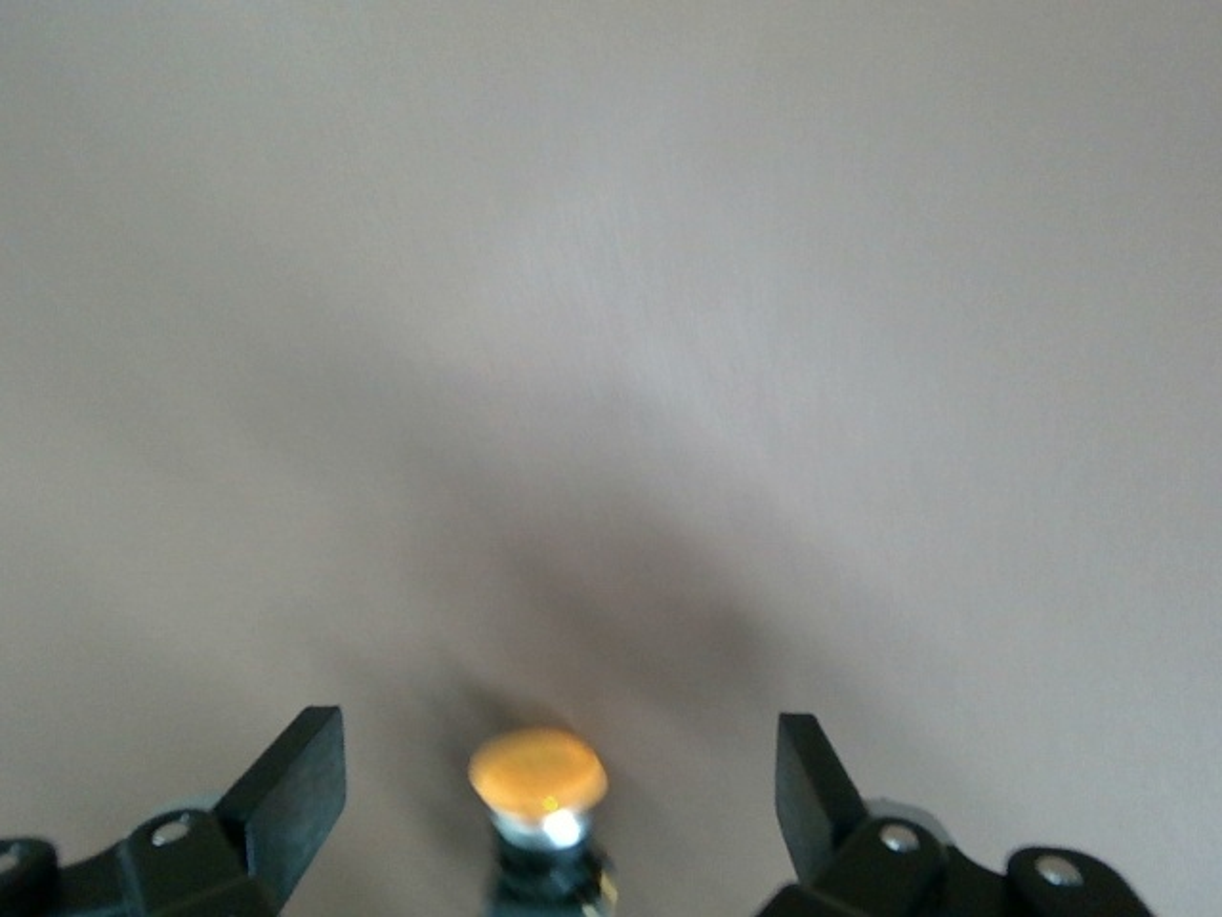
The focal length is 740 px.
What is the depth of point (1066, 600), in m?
0.228
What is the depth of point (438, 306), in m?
0.239
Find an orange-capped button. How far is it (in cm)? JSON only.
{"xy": [531, 774], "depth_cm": 22.7}
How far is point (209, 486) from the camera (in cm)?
24.7
